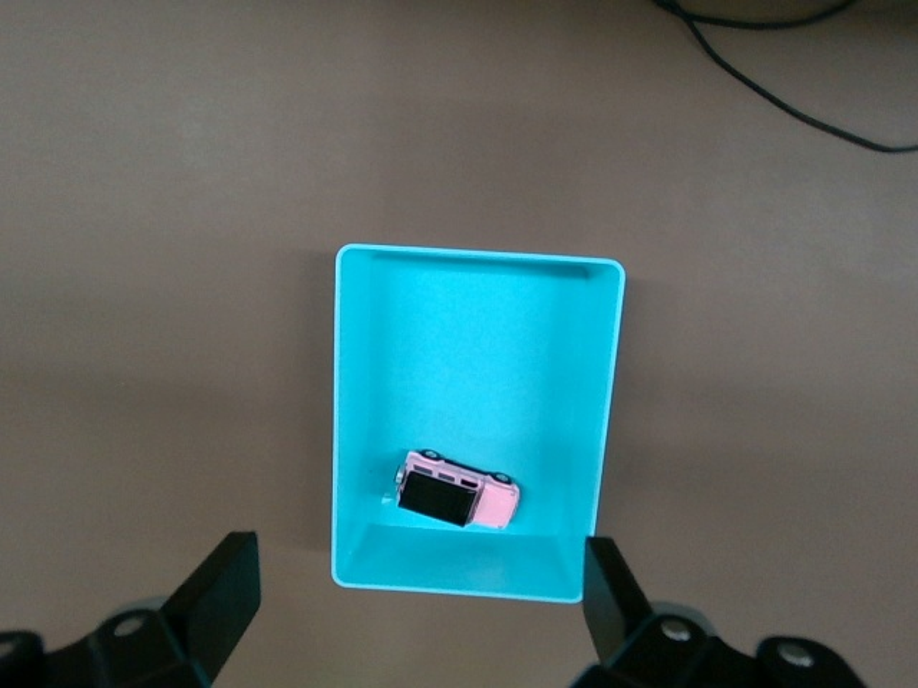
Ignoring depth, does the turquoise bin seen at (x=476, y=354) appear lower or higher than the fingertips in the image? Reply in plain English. The turquoise bin seen at (x=476, y=354) is higher in the image.
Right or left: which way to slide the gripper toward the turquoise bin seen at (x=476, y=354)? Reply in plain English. Hmm, right.
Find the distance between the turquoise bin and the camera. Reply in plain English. The turquoise bin sits about 569mm away.
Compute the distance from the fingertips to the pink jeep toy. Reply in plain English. The gap is 395mm.
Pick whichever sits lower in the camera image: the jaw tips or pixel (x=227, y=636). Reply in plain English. In the camera image, pixel (x=227, y=636) appears lower than the jaw tips.
